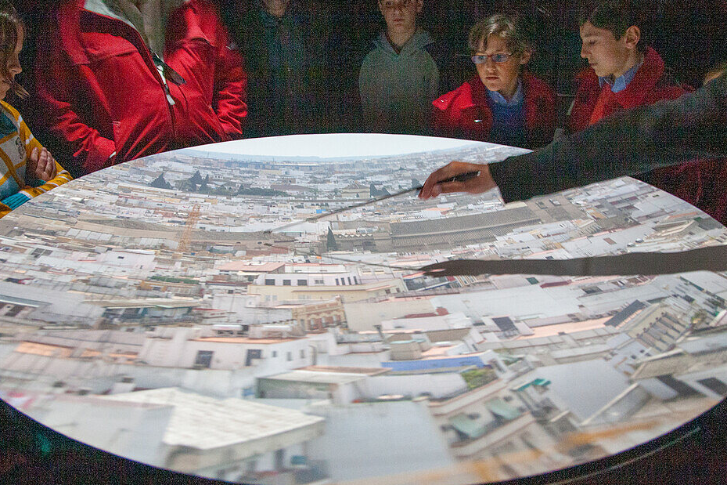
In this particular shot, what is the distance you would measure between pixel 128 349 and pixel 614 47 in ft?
6.97

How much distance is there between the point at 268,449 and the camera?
774 mm

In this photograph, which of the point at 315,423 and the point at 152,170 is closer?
the point at 315,423

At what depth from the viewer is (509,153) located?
223cm

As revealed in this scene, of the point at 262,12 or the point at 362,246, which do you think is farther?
the point at 262,12

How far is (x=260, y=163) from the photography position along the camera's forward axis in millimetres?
2242

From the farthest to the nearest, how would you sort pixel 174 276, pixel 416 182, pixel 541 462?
pixel 416 182, pixel 174 276, pixel 541 462

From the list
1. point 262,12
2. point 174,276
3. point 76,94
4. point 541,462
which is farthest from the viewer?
point 262,12

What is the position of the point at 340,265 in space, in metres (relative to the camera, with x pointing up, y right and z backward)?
(-0.05, -0.06, -1.52)

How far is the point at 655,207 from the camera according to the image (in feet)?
5.58

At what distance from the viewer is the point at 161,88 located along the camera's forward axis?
2.89 m

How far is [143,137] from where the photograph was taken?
9.34 ft

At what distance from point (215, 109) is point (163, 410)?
249cm

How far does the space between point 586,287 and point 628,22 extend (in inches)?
61.6

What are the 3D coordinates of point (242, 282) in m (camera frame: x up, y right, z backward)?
(-0.09, -0.26, -1.40)

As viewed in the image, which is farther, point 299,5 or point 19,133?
point 299,5

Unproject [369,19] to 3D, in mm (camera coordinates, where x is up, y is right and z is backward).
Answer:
(1107, 31, -3234)

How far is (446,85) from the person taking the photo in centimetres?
315

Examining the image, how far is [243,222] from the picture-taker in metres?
1.80

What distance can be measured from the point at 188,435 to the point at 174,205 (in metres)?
1.16

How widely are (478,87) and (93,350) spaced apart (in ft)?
7.48

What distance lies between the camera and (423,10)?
320 cm

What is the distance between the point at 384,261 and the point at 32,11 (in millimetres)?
1877
